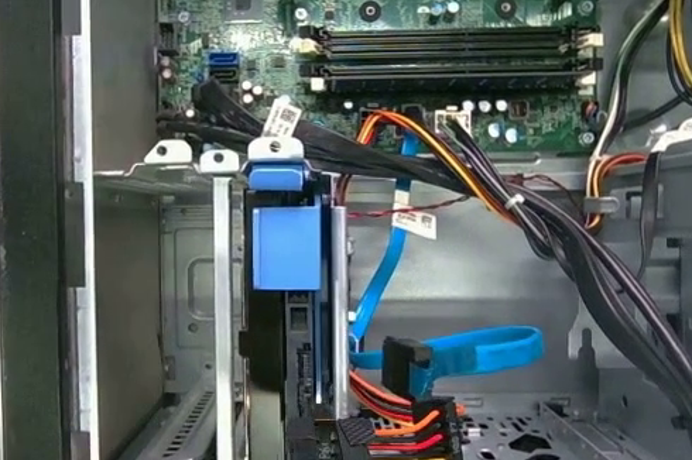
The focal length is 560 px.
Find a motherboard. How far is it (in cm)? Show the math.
Position in the image: (352, 0)
Opposite edges: (161, 19), (596, 19)
Apparent size = 596 - 161 = 435 px
Actual size ≈ 24.2 cm
Distance from the camera = focal length · actual size / apparent size = 560 · 24.2 / 435 = 31.2 cm
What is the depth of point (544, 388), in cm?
33.1
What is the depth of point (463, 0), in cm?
31.0
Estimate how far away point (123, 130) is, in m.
0.247
